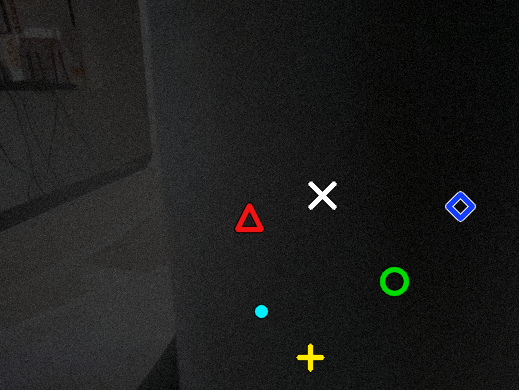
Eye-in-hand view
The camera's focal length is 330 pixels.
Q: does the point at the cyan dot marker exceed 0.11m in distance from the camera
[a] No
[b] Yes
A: a
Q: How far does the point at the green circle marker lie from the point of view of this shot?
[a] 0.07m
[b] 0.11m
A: a
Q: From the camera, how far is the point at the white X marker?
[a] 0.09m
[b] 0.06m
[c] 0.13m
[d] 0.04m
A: b
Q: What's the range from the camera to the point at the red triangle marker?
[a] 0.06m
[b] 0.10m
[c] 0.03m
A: a
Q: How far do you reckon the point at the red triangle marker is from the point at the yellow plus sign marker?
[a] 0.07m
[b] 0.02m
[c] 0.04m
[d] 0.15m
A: c
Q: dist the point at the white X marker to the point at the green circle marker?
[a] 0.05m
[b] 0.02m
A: b
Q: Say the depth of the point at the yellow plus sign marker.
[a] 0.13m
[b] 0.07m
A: b
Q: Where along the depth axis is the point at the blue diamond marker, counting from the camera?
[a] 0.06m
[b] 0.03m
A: a
